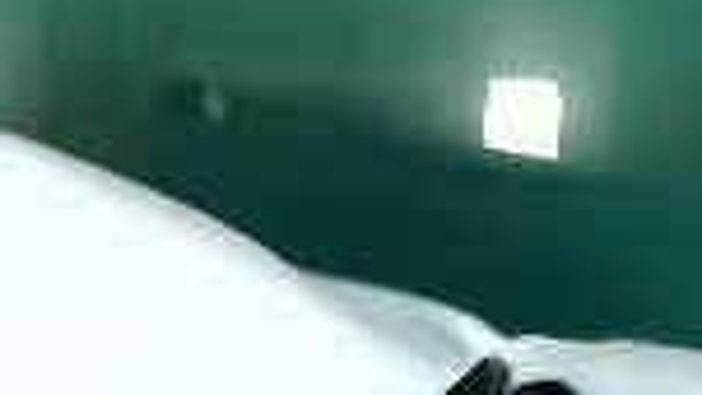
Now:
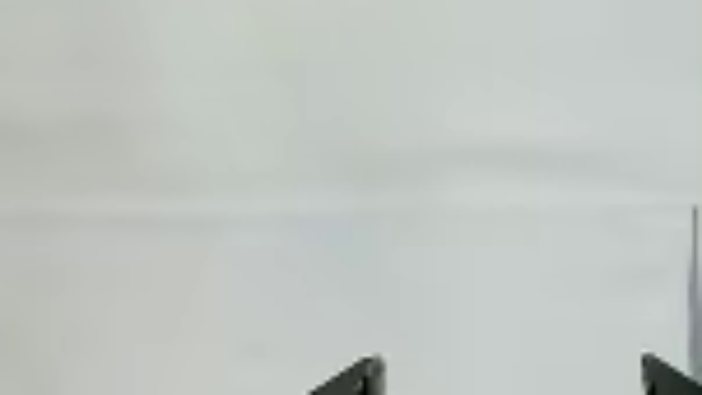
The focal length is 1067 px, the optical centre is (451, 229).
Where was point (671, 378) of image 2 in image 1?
on the gripper
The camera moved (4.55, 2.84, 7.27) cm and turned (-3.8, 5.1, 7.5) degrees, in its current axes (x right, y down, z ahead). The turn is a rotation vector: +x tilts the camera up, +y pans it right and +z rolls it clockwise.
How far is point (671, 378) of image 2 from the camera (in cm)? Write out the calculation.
Same point in image 1: it moves with the camera, so can't triangulate
Depth by eye ≈ 15.6 cm
